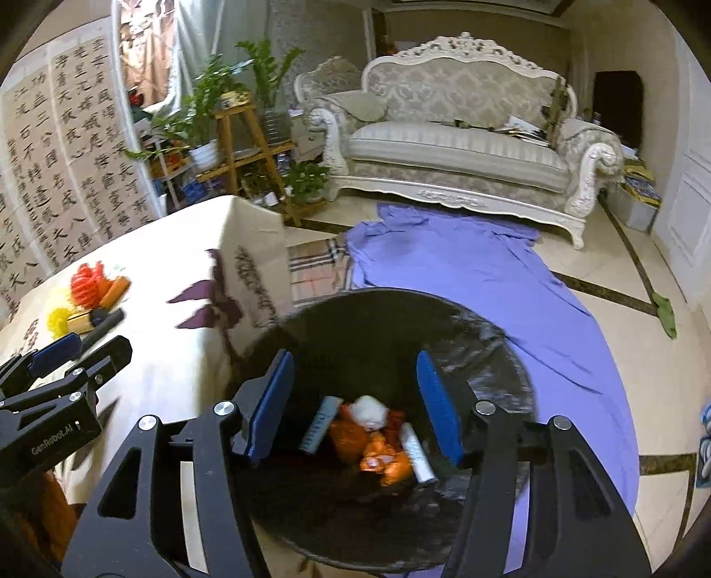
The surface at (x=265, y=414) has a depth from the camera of 7.7cm.
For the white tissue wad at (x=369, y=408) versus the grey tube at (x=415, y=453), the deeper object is the white tissue wad.
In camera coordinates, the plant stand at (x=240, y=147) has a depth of 123.7cm.
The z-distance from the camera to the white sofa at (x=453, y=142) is 122.3cm.
